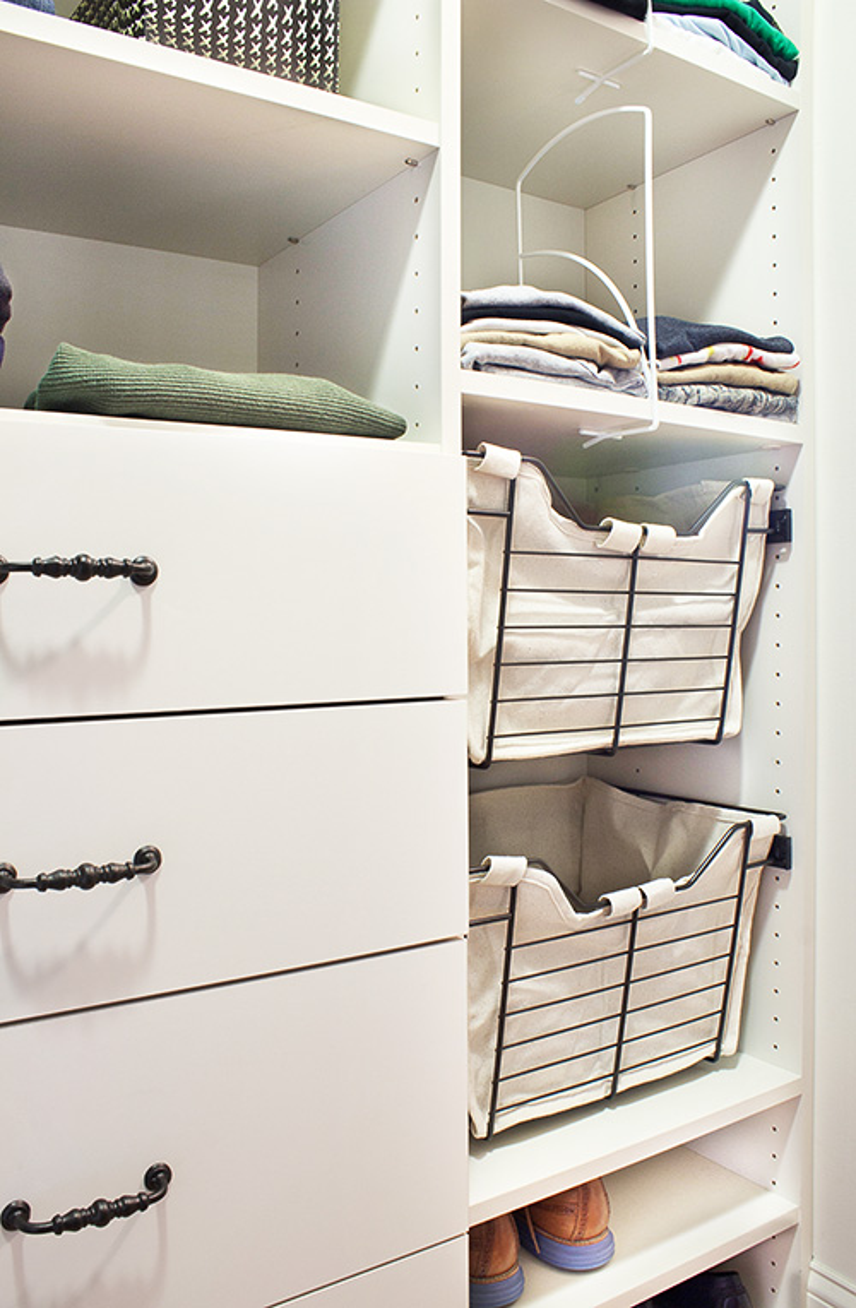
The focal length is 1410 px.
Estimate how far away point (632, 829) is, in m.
2.237
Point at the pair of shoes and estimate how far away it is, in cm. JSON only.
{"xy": [545, 1236], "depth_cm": 189.7}
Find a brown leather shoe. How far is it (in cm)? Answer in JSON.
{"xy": [569, 1228], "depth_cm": 188.4}
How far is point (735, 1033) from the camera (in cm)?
207.1
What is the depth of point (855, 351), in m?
2.002
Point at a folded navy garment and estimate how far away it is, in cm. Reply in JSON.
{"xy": [707, 336], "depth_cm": 198.9}
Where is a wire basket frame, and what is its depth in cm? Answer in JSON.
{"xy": [618, 986], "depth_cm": 192.1}
